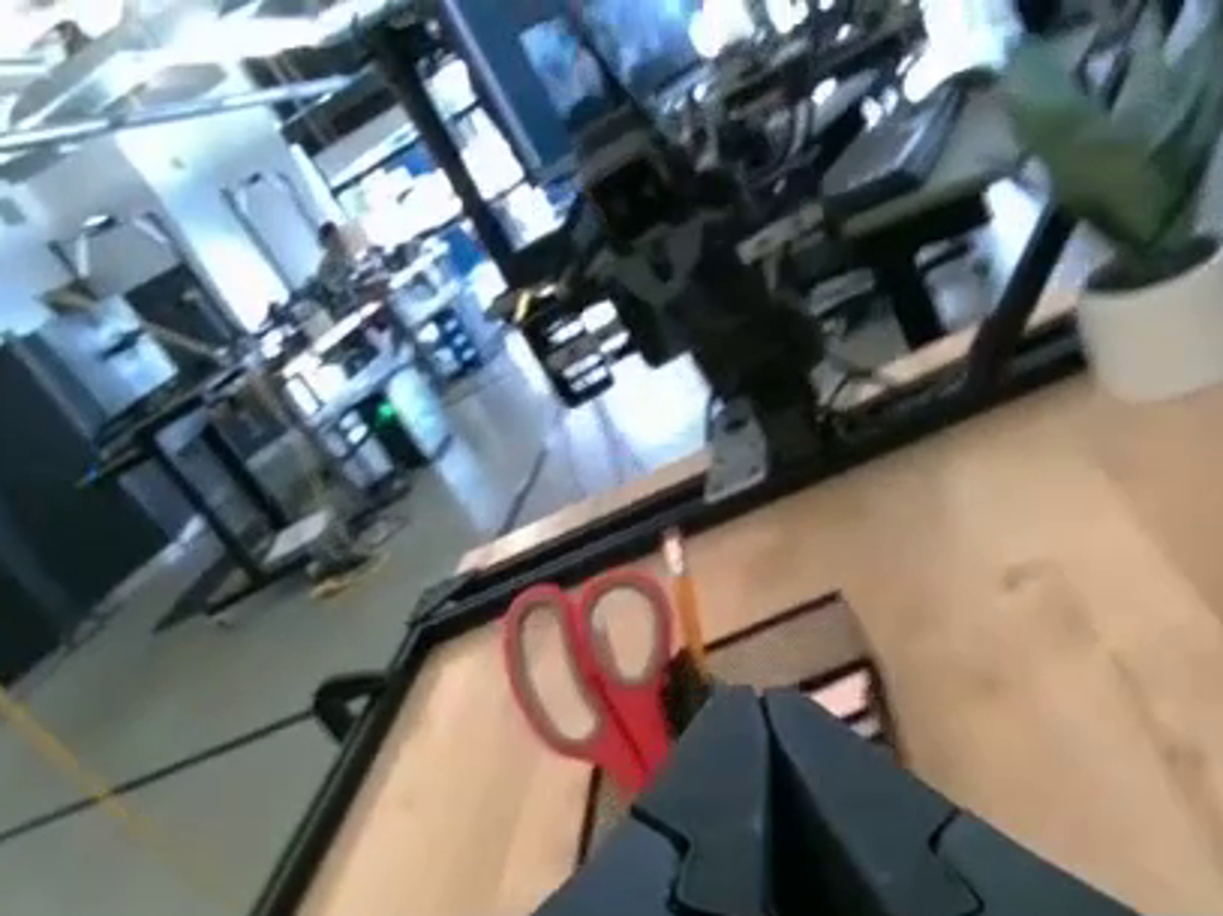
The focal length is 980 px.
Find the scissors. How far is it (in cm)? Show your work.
Position in the image: (605, 731)
Edges: (587, 584), (587, 758)
Size in the image = 758 - 584 = 174 px
Real size ≈ 6.9 cm
Depth = focal length × real size / size in the image = 980 × 6.9 / 174 = 38.9 cm
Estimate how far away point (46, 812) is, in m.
3.496
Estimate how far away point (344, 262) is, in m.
4.742
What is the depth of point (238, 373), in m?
4.224
